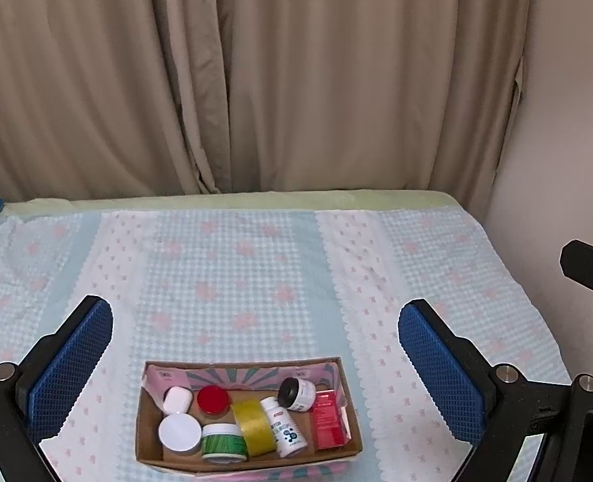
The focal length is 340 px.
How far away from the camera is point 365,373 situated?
24.03 inches

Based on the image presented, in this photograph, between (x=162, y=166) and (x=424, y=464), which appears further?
(x=162, y=166)

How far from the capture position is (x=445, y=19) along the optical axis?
2.327 feet

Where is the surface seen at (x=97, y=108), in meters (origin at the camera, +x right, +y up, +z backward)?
(-0.527, 0.345, -0.744)

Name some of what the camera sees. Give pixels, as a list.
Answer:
- cardboard box (248, 457)

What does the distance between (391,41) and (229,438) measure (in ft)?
3.02

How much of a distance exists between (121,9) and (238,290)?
2.418ft

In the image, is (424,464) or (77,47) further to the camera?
(77,47)

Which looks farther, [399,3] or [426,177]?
[426,177]

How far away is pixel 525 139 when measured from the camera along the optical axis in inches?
33.72

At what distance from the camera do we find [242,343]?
0.64 m

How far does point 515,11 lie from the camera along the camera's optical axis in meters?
0.69

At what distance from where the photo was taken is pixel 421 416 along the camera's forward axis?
541 millimetres

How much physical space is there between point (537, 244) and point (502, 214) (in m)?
0.20

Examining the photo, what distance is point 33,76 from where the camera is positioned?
2.114 ft

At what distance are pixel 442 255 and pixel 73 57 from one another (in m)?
1.10

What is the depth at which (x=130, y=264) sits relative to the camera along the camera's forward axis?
2.461 ft

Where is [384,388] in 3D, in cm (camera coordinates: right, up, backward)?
(17.1, -28.0, -58.8)
